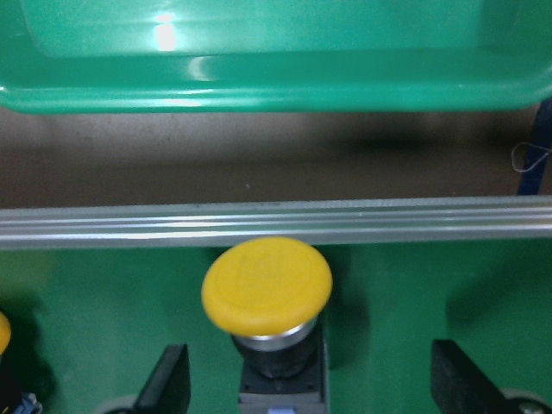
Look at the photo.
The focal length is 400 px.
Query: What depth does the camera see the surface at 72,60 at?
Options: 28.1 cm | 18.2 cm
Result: 18.2 cm
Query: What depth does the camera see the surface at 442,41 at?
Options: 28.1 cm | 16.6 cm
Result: 16.6 cm
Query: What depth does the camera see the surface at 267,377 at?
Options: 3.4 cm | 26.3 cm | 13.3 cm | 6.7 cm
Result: 13.3 cm
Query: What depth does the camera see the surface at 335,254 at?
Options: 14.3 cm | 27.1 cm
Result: 14.3 cm
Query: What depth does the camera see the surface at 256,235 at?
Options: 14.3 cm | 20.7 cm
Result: 14.3 cm
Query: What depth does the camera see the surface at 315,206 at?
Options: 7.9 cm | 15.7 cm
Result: 15.7 cm
